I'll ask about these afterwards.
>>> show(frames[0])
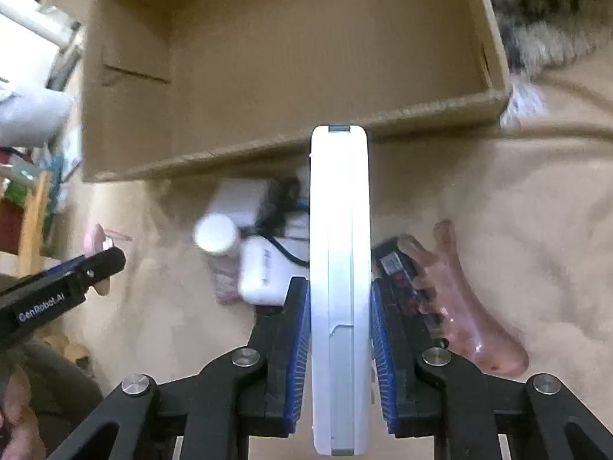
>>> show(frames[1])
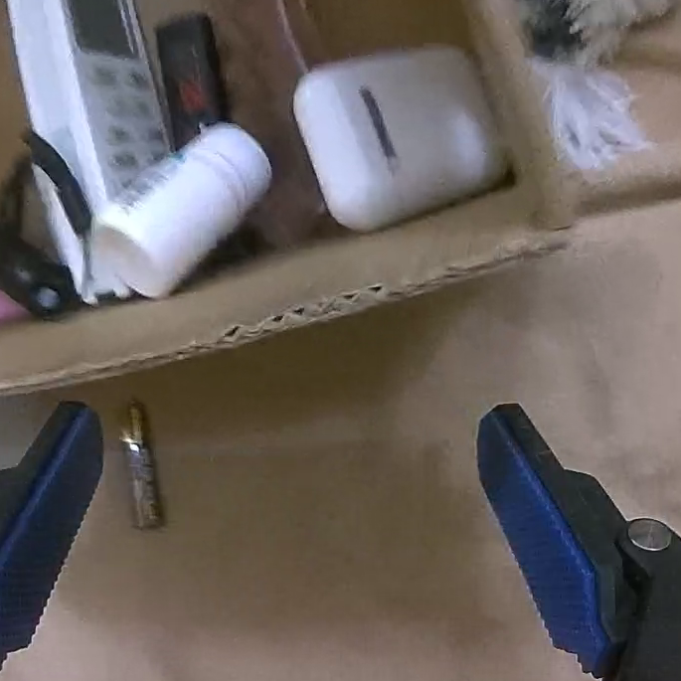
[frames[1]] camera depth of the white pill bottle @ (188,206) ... 0.155 m
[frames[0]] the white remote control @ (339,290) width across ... 0.019 m
